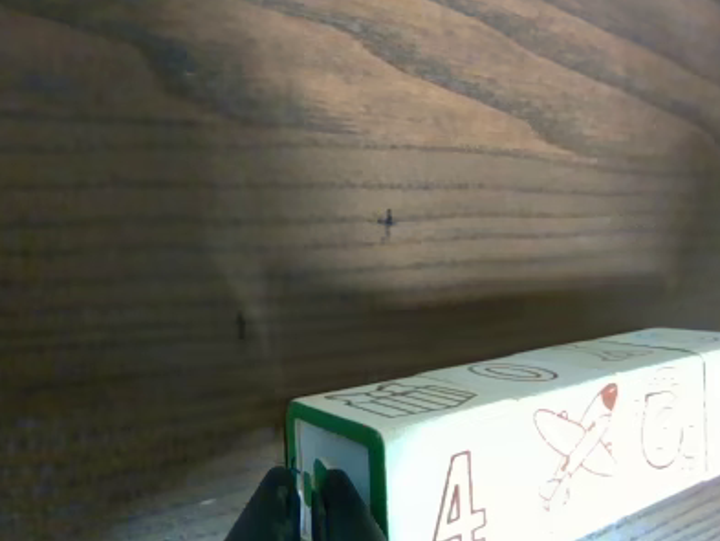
<question>depth from camera for the spot at pixel (686, 88)
Report lengths in inches.</question>
<answer>around 7.4 in</answer>
<question>How far into the scene is the spot at pixel (30, 180), counting from the camera? Report lengths in inches.</question>
<answer>around 3.4 in</answer>
<question>The spot at pixel (548, 453) — depth? Report lengths in inches.</question>
<answer>around 4.2 in</answer>
<question>Taking the spot at pixel (101, 112) as the reference, how far behind it is the spot at pixel (680, 309) in depth? Report lengths in inches.</question>
<answer>around 3.9 in</answer>
<question>Where along the depth axis is the spot at pixel (610, 442), counting from the camera? Report lengths in inches.</question>
<answer>around 4.6 in</answer>
<question>distance camera the spot at pixel (594, 323)
Report lengths in inches.</question>
<answer>around 6.5 in</answer>
